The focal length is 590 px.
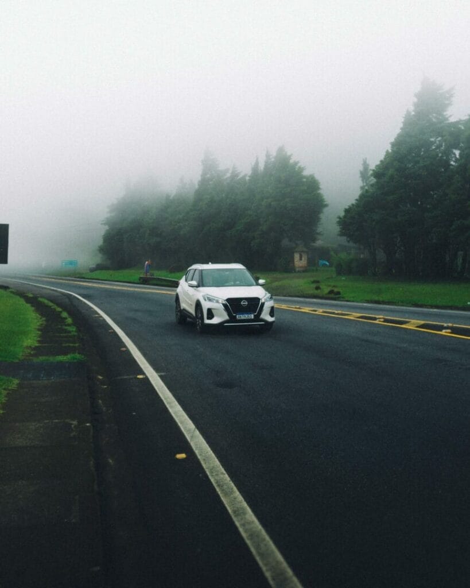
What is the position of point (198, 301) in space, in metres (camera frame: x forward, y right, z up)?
(14.48, -0.90, -0.18)

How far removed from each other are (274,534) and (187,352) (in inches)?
296

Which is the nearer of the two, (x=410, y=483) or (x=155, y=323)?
(x=410, y=483)

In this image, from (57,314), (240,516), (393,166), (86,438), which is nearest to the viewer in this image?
(240,516)

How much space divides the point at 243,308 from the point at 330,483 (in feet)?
31.9

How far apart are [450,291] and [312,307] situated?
1334cm

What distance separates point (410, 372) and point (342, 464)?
4.26 meters

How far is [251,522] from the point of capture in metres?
3.77

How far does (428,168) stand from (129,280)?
2972 centimetres

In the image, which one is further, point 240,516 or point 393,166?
point 393,166

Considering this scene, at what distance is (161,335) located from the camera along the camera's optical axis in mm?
13648

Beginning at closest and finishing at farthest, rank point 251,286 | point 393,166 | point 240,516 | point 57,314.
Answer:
point 240,516 < point 251,286 < point 57,314 < point 393,166

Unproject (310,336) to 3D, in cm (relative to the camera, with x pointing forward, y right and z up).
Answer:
(1326, 170, -95)

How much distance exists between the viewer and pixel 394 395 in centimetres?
725

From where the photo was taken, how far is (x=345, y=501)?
13.5 ft

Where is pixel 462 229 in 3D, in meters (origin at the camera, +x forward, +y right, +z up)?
(42.12, 16.24, 4.60)

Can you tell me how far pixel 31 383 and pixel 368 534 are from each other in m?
5.43

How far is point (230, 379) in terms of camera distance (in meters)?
8.45

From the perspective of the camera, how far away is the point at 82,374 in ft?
27.6

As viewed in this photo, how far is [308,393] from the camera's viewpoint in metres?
7.47

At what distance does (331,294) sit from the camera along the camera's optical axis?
1251 inches

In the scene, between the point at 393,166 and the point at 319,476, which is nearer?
the point at 319,476

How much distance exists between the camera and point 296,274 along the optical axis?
197 feet
